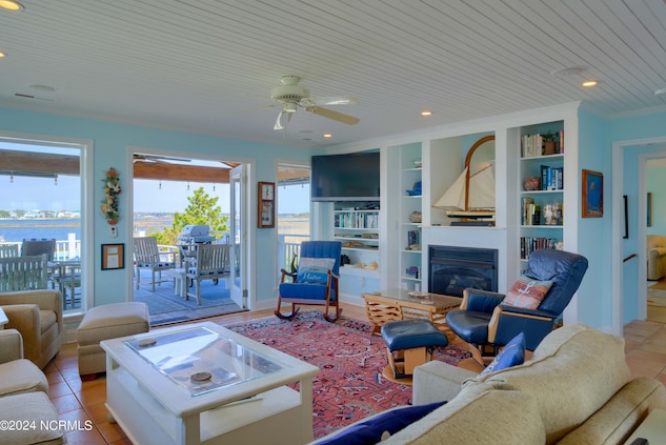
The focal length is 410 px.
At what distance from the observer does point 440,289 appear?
16.9ft

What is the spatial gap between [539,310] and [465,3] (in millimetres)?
2349

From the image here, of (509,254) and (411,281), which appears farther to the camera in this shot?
(411,281)

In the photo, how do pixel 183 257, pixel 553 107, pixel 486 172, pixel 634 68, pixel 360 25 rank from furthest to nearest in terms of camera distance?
pixel 183 257 > pixel 486 172 > pixel 553 107 > pixel 634 68 > pixel 360 25

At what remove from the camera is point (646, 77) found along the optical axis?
3286 millimetres

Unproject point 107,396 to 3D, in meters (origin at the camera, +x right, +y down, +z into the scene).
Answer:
(-1.48, 1.14, 2.70)

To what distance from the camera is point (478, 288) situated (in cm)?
478

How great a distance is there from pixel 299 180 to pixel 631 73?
532 centimetres

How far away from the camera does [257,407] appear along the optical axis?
2170mm

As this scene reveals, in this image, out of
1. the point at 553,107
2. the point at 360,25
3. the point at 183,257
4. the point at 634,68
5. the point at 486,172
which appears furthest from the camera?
the point at 183,257

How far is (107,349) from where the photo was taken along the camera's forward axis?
8.60 feet

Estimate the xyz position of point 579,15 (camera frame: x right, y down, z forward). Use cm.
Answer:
(136, -115, 225)

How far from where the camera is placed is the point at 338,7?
2167 mm

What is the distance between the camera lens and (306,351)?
3.94 metres

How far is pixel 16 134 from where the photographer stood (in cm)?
409

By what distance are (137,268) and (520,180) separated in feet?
21.0

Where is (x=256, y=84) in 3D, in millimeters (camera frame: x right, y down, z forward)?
(-646, -1161, 3441)

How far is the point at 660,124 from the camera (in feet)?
13.9

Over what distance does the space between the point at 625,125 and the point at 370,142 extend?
3.05 m

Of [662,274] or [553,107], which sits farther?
[662,274]

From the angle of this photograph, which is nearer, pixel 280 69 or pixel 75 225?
pixel 280 69

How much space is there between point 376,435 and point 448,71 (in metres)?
2.79

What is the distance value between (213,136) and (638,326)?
5.82 metres
